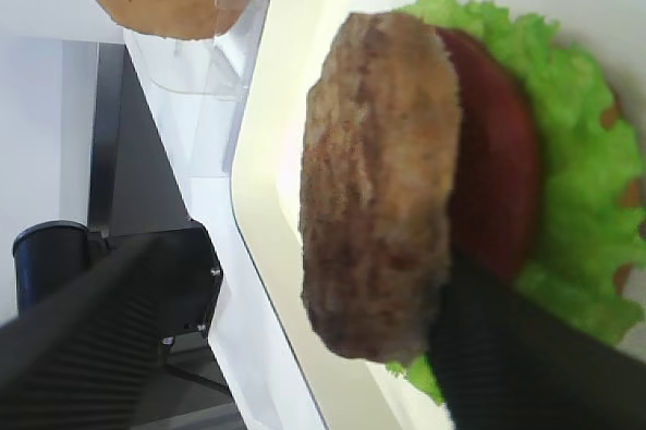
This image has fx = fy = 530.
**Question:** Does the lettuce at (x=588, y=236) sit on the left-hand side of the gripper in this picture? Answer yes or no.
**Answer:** no

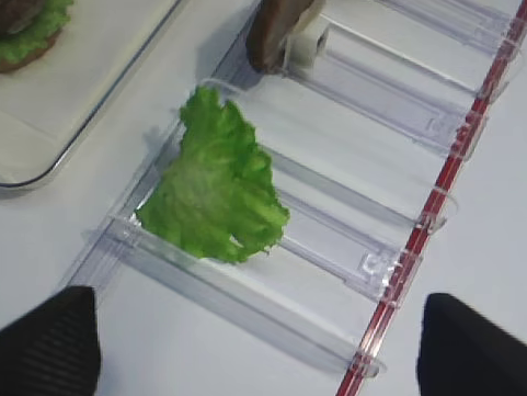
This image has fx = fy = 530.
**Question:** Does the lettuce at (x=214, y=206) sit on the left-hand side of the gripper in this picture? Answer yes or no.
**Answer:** yes

